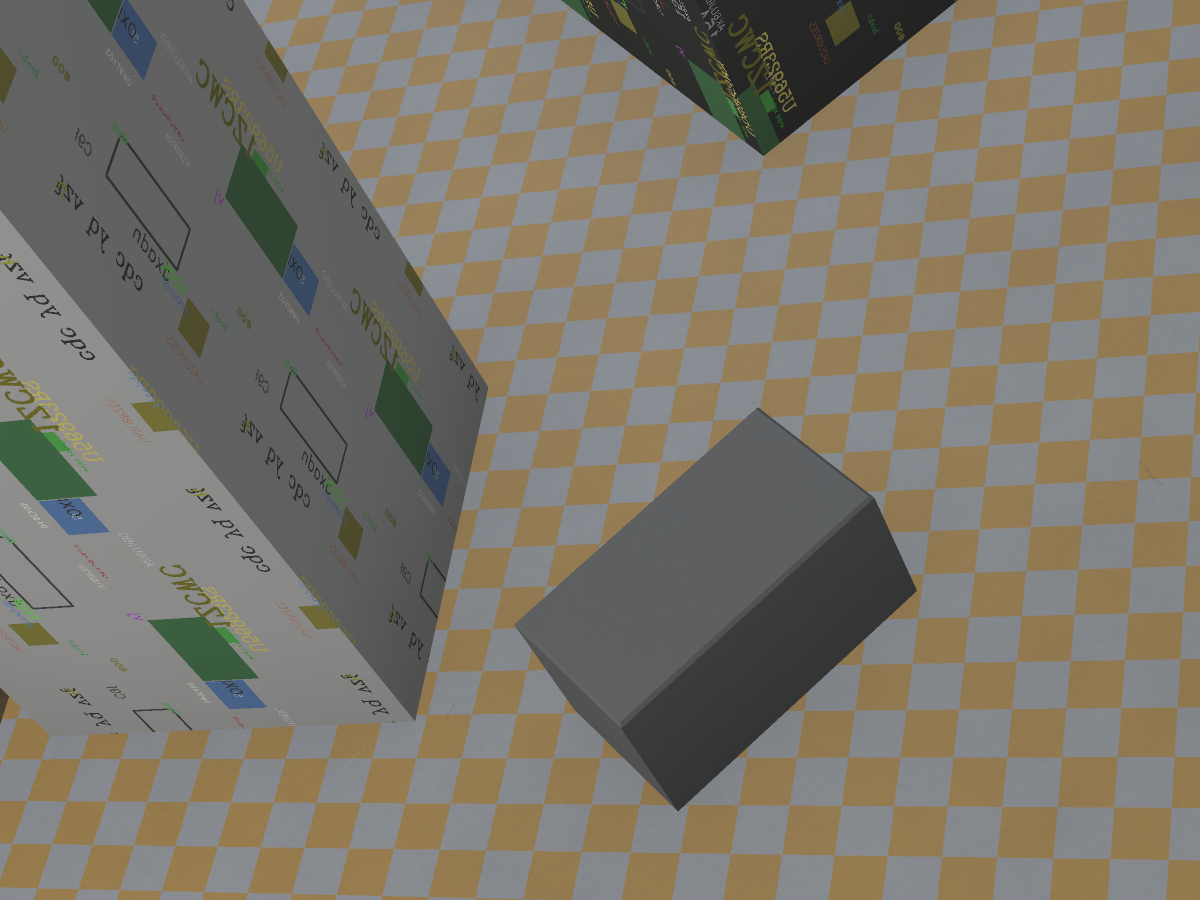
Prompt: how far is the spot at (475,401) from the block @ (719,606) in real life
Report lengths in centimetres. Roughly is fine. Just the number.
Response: 9

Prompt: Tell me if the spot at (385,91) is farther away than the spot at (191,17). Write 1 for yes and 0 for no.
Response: 1

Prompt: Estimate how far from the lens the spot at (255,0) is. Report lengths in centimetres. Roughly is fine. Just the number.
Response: 55

